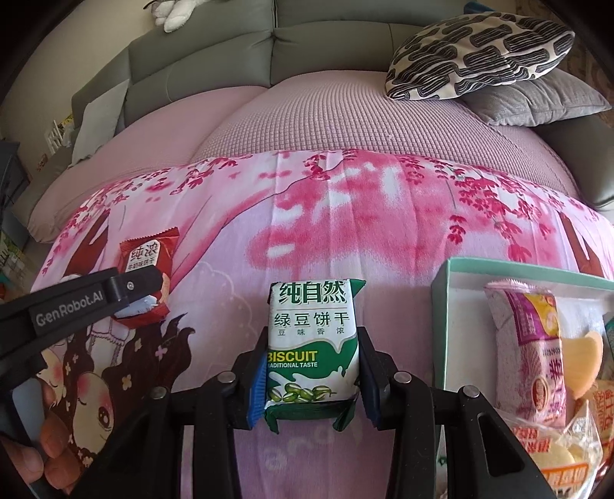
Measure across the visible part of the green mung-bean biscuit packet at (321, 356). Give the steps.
Real size ≈ 3.9 cm
Edge pixels: (267, 354), (360, 358)
Size in the image = √((360 − 267)² + (358 − 354)²) = 93 px
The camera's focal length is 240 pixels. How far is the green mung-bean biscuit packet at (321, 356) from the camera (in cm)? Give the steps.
Distance = focal length × real size ÷ size in the image = 240 × 3.9 ÷ 93 = 10.1 cm
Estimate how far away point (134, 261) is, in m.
0.148
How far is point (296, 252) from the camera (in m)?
0.163
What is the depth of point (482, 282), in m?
0.121
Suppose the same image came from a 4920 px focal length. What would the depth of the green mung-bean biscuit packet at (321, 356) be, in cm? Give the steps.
Distance = focal length × real size ÷ size in the image = 4920 × 3.9 ÷ 93 = 206.3 cm
